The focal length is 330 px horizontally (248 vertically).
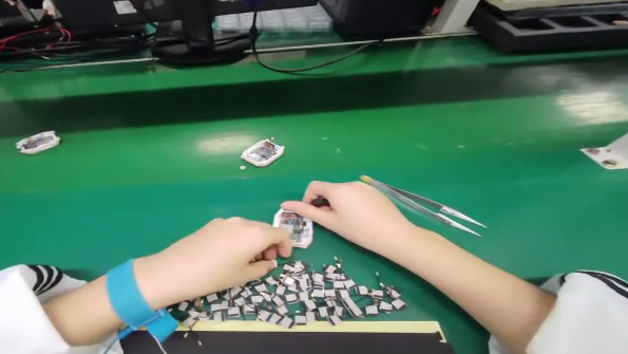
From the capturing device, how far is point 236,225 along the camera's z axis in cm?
24.6

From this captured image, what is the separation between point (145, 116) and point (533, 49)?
30.23 inches

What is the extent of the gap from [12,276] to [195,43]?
57.1 centimetres

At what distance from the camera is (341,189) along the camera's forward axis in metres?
0.309

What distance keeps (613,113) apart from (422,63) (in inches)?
11.96

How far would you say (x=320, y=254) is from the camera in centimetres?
31.3

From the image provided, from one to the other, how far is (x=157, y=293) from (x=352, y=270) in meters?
0.170

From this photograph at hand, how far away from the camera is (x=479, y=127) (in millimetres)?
494

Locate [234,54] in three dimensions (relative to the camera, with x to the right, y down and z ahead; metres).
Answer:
(-0.150, -0.310, 0.592)

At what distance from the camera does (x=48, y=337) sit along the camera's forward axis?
0.161 m

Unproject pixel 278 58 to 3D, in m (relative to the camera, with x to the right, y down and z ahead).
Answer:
(-0.071, -0.310, 0.635)

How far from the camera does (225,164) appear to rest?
0.384 metres

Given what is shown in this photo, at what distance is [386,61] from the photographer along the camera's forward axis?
2.192ft

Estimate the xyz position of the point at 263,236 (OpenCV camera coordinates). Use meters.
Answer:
(-0.039, 0.058, 0.245)

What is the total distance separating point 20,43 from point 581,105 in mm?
930

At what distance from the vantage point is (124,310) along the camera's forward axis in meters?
0.188

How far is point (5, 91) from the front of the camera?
555mm
